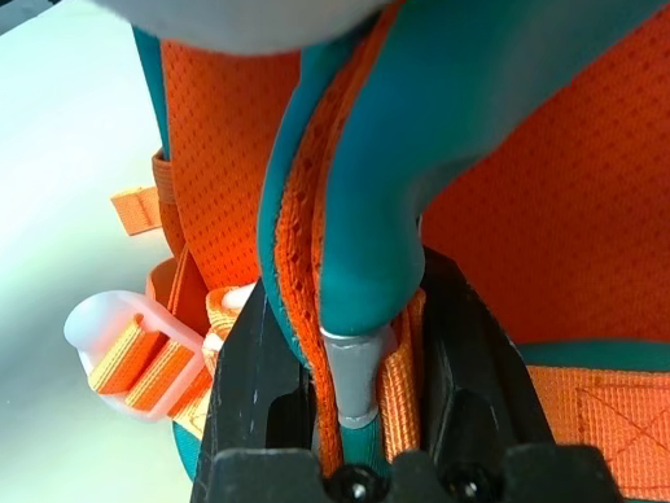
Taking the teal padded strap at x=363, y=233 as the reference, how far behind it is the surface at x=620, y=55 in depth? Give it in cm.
about 2.7 cm
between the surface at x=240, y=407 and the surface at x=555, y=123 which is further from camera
the surface at x=555, y=123
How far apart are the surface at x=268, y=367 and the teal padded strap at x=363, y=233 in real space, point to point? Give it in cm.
about 2.7 cm
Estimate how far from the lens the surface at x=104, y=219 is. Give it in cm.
about 32.6 cm
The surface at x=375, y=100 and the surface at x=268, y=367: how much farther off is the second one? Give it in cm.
about 2.0 cm
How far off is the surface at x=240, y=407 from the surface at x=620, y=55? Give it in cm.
about 9.3 cm
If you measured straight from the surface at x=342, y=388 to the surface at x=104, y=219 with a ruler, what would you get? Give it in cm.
about 29.2 cm
